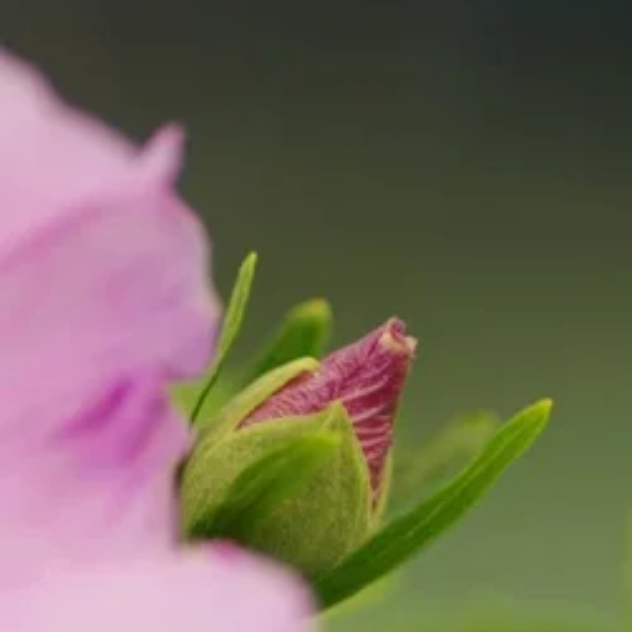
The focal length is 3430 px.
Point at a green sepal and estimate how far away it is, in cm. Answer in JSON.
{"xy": [434, 509], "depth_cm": 25.7}
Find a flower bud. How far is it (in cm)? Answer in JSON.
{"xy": [303, 457], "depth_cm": 24.2}
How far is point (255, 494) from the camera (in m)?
0.24
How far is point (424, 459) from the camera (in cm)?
29.2
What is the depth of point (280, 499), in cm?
24.4
